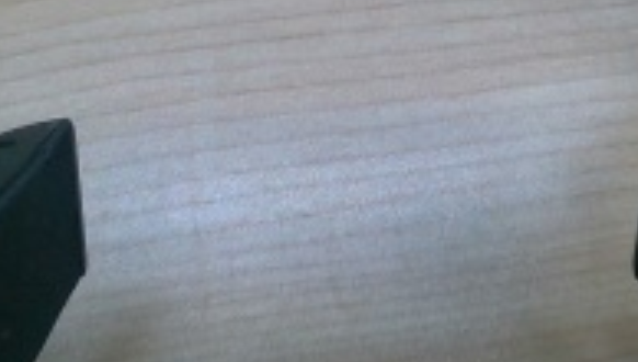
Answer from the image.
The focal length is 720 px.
**Compute the depth of the surface at (264, 291) in camera coordinates.
a. 5.6 cm b. 2.7 cm c. 11.7 cm d. 24.3 cm**
c

**What's the range from the camera to the surface at (87, 54)?
a. 24.4 cm b. 7.3 cm c. 4.0 cm d. 13.4 cm**
d

**Camera distance of the surface at (619, 4)?
a. 14.7 cm b. 5.3 cm c. 8.8 cm**
a

**Give the depth of the surface at (462, 74) relative to the camera.
a. 13.7 cm b. 3.3 cm c. 6.7 cm d. 1.6 cm**
a

**Is the surface at (425, 195) more than 7 cm from where the picture was taken?
a. No b. Yes**
b

**Is the surface at (202, 47) more distant from the camera than 5.7 cm?
a. No b. Yes**
b

**So how far away from us is the surface at (152, 129) in this picture?
a. 12.8 cm b. 23.6 cm**
a

**what's the real distance the surface at (264, 291) to the surface at (202, 47)
a. 4.9 cm b. 0.5 cm c. 1.1 cm d. 2.3 cm**
a

